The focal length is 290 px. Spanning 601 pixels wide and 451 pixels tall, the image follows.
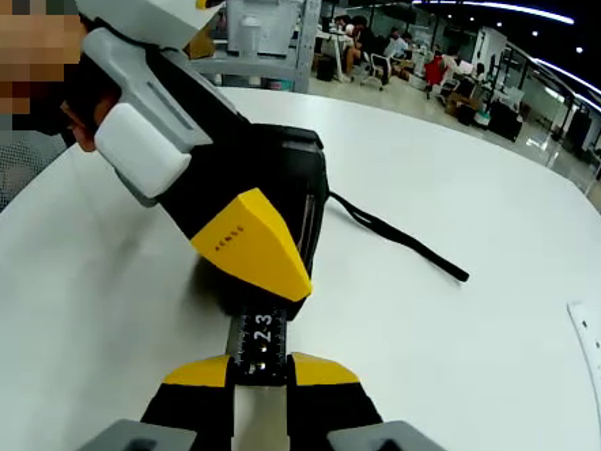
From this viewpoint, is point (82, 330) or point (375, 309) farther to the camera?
point (375, 309)

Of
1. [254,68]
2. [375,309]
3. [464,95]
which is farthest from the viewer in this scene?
[464,95]

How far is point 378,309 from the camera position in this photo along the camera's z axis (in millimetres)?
174

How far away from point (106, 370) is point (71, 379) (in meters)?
0.023

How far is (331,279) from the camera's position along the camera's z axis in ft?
0.611

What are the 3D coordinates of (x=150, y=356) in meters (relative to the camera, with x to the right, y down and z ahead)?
(-0.075, 0.069, 0.122)

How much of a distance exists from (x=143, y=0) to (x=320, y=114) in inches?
14.89

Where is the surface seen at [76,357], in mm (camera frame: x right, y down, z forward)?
(-116, 73, 107)

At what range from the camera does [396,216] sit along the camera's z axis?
253 mm

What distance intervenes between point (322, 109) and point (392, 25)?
20.122ft

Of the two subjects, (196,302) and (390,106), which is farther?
(390,106)

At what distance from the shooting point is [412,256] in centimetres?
21.7

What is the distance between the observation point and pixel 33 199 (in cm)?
18.4

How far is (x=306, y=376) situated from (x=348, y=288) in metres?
0.102

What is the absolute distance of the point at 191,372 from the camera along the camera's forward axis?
81 millimetres

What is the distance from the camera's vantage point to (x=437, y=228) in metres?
0.251

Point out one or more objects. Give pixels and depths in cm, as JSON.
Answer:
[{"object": "blade", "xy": [263, 333], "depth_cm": 12.8}]

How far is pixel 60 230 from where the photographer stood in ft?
0.548
